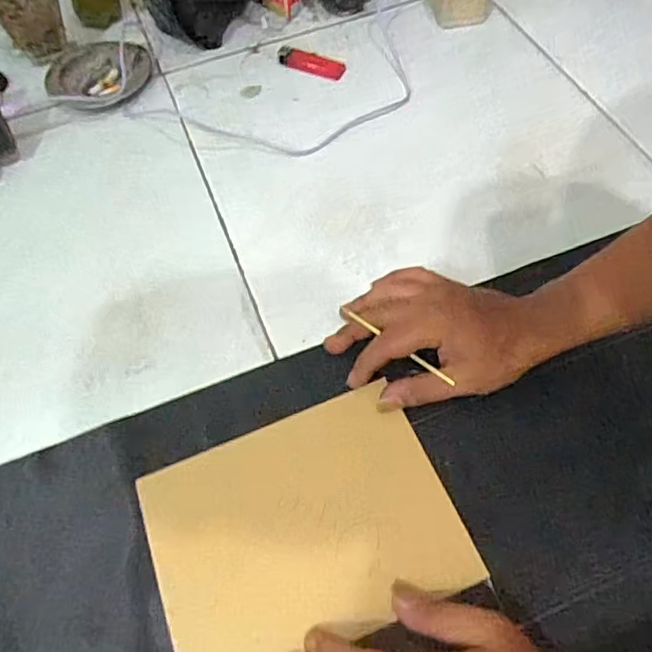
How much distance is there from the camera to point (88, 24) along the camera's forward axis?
0.660 meters

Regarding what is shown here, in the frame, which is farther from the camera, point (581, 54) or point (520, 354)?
point (581, 54)

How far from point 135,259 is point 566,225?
0.385 metres

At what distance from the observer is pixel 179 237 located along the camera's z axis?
0.506m

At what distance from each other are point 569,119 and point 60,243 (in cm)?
51.9

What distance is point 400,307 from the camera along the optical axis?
425mm

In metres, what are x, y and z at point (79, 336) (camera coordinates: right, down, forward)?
(-0.207, 0.009, 0.469)

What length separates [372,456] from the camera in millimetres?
411

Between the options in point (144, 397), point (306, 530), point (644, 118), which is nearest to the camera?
point (306, 530)

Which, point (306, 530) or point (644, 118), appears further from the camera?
point (644, 118)

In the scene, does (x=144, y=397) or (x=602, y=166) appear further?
(x=602, y=166)

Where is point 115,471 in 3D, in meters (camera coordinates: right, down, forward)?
(-0.156, 0.108, 0.417)

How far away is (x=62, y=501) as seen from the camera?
40.8 centimetres

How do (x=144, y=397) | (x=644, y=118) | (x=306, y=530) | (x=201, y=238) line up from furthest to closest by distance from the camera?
(x=644, y=118) > (x=201, y=238) > (x=144, y=397) > (x=306, y=530)

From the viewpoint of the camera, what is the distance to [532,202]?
52.0 centimetres

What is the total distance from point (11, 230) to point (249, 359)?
277 millimetres

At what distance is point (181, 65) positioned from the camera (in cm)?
62.9

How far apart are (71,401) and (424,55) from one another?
1.677 ft

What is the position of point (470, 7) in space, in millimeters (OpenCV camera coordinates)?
(168, -370, 653)

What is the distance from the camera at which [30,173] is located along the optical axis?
55.5cm

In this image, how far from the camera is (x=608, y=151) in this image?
547 millimetres

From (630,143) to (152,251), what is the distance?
46.9cm

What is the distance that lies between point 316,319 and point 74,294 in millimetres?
215
